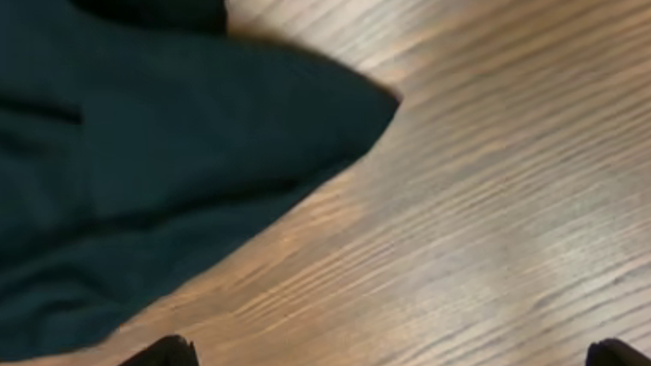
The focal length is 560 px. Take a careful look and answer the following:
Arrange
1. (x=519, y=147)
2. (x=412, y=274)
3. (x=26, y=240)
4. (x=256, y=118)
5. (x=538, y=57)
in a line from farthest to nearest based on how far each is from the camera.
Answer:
1. (x=26, y=240)
2. (x=412, y=274)
3. (x=256, y=118)
4. (x=519, y=147)
5. (x=538, y=57)

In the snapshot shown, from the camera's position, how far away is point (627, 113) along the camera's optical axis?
258 mm

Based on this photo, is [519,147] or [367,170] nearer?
[519,147]

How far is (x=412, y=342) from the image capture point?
341 millimetres

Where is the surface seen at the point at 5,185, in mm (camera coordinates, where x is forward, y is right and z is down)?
(352, -188, 1)

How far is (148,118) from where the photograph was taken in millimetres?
313

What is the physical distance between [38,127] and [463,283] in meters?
0.26

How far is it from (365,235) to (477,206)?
0.07m

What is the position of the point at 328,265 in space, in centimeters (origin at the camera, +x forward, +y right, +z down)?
(33.0, 0.3, 4.9)

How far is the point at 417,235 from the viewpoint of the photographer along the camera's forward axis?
310 millimetres

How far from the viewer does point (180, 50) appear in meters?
0.29

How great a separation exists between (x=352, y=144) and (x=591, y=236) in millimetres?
139

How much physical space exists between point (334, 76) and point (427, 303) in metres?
0.14

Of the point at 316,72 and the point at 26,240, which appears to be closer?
the point at 316,72

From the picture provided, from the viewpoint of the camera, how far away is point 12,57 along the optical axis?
1.038 ft

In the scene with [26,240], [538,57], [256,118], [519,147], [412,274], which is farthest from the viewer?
[26,240]

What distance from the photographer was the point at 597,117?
0.860ft

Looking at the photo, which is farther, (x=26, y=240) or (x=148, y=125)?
(x=26, y=240)

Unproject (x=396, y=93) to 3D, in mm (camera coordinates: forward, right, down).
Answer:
(279, 37, -46)

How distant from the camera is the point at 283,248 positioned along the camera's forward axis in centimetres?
33.1

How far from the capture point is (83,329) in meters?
0.38

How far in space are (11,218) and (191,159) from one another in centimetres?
12.9

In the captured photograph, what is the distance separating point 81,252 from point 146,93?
115 millimetres
